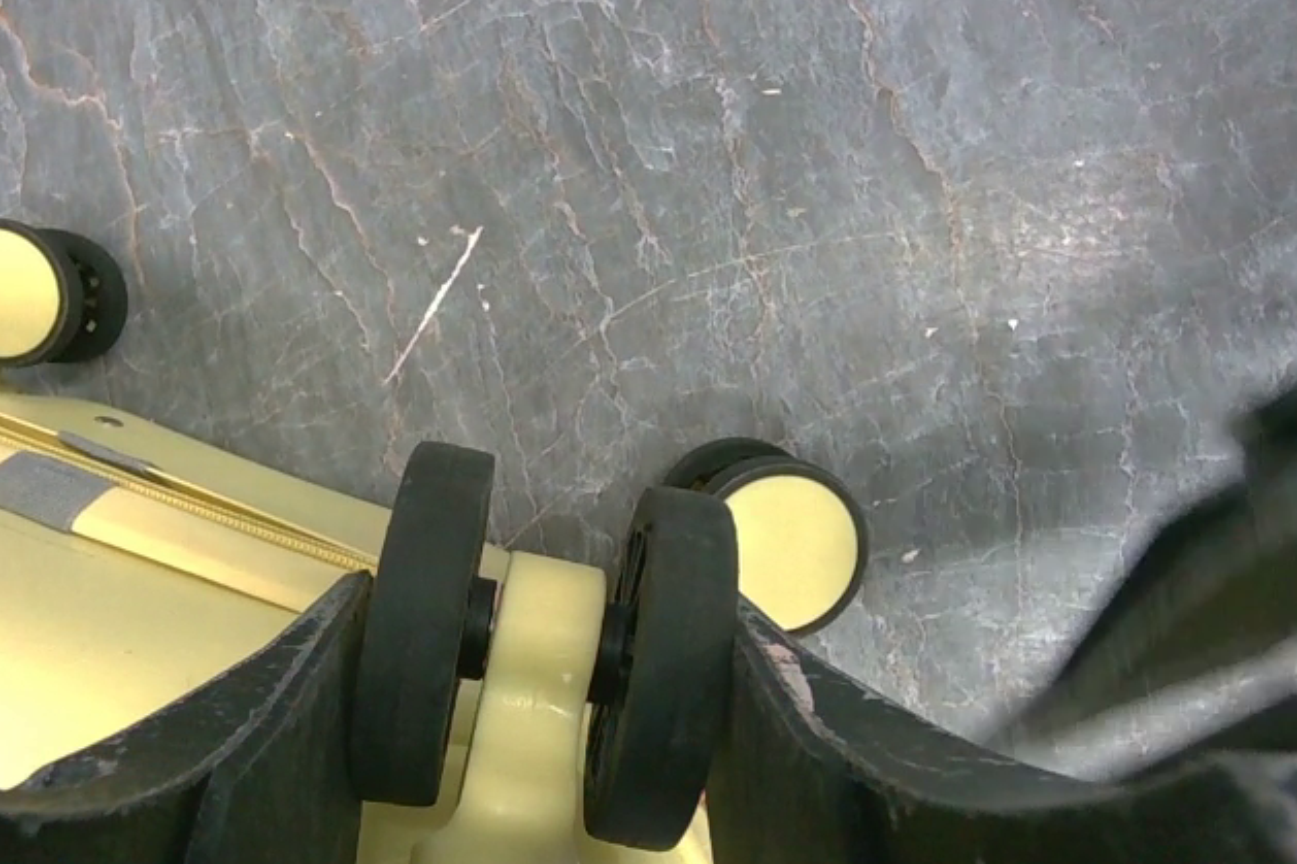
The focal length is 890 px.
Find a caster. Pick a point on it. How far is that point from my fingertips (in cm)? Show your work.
Where the fingertips would meet: pixel (538, 597), depth ≈ 14.9 cm
Caster: pixel (23, 285), depth ≈ 32.6 cm
Ahead = object depth - fingertip depth = 32.6 - 14.9 = 17.7 cm
Right of the fingertips ≈ -19.2 cm
Down from the fingertips ≈ -9.2 cm
Straight-line distance = √(ahead² + right² + down²) = √(17.7² + (-19.2)² + (-9.2)²) = 27.7 cm
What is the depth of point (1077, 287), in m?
0.269
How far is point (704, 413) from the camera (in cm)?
30.6
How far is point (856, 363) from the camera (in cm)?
29.0
